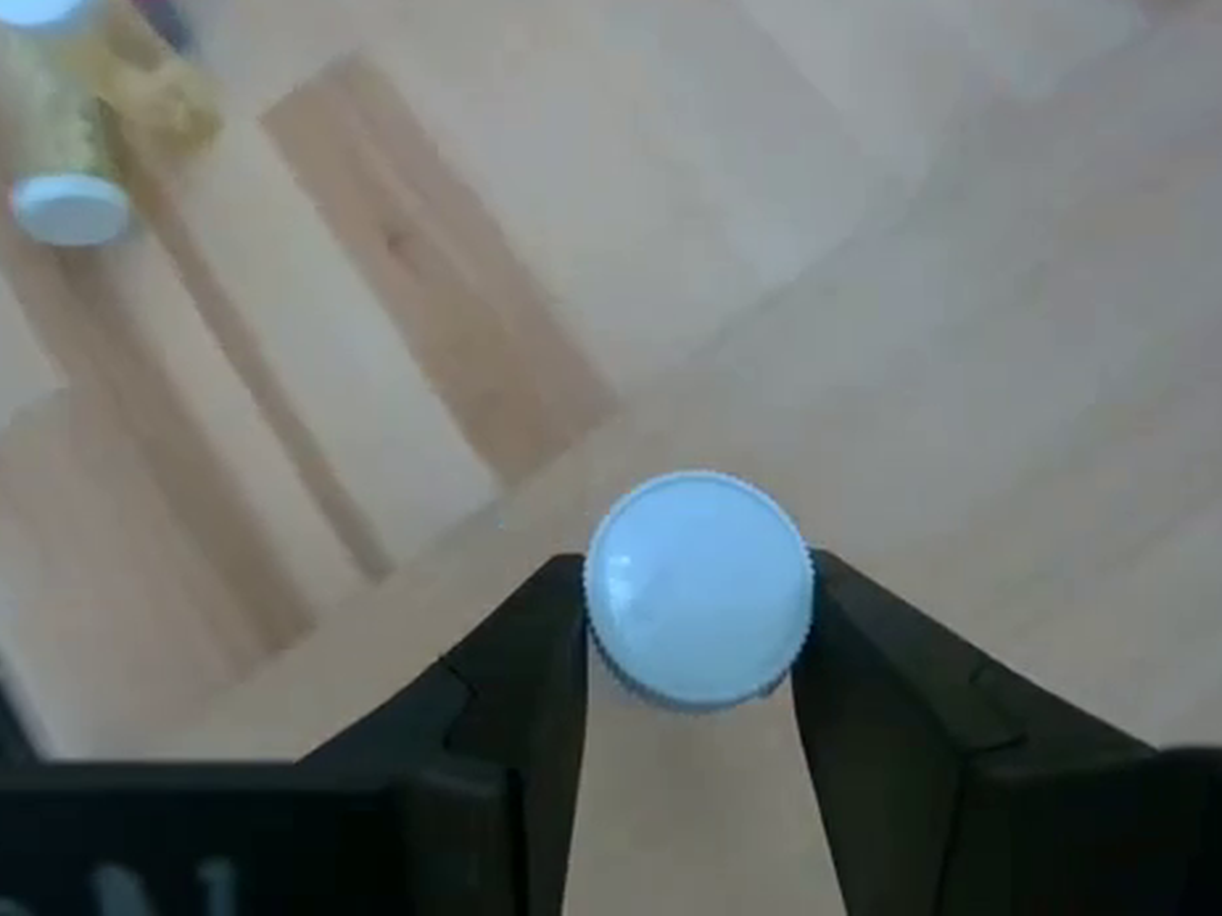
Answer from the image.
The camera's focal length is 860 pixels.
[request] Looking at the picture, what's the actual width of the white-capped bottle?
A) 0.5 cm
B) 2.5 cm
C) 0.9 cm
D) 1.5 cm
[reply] B
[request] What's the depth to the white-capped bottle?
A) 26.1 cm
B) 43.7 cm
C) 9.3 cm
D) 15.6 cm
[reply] C
